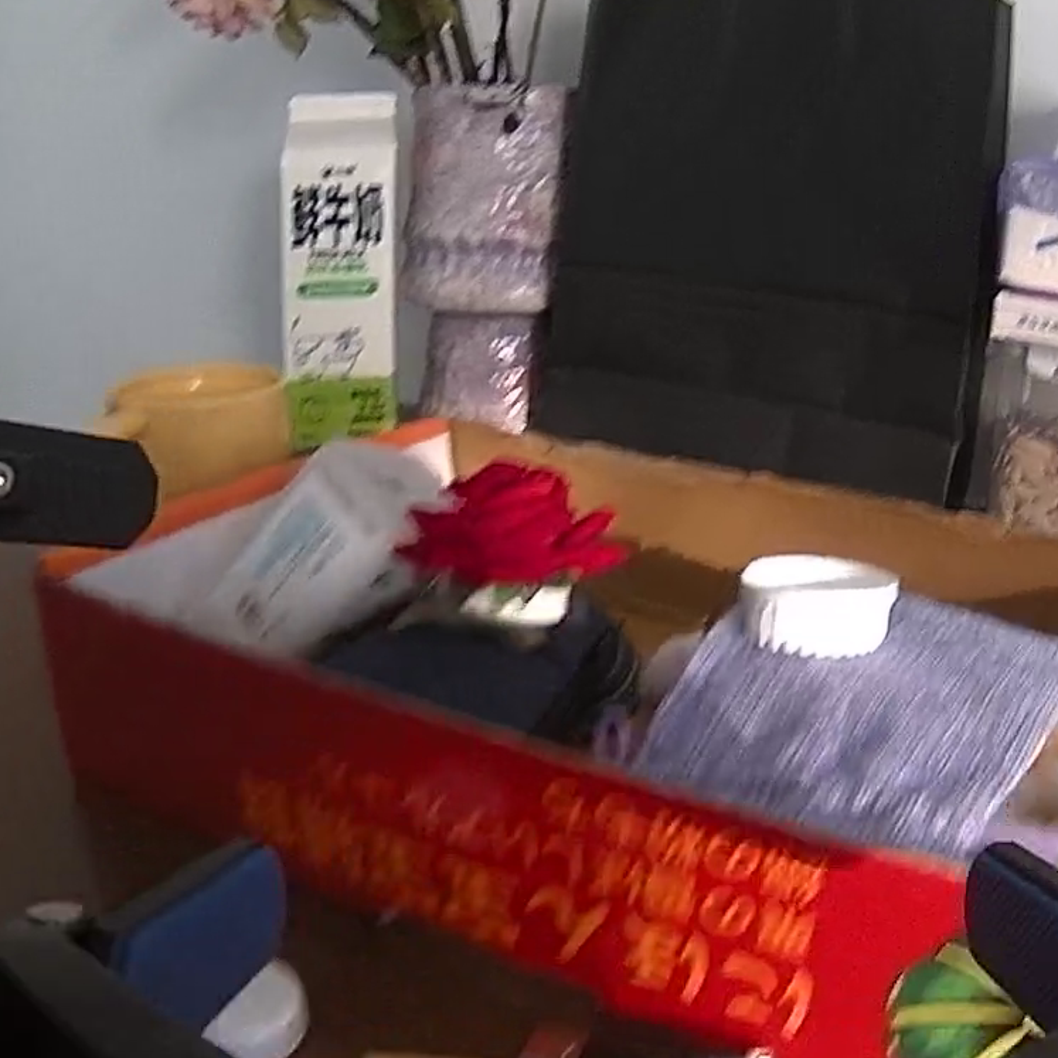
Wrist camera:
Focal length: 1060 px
<question>The arm sets a ruler down so it separates the white cap at 819,608 from the plastic-wrapped packet at 316,558. Which side of the ruler is the white cap at 819,608 on in the image, left or right?
a. left
b. right</question>
<answer>b. right</answer>
<question>Would cropping away the right half of the photo leave the white cap at 819,608 in it?
a. yes
b. no</question>
<answer>b. no</answer>
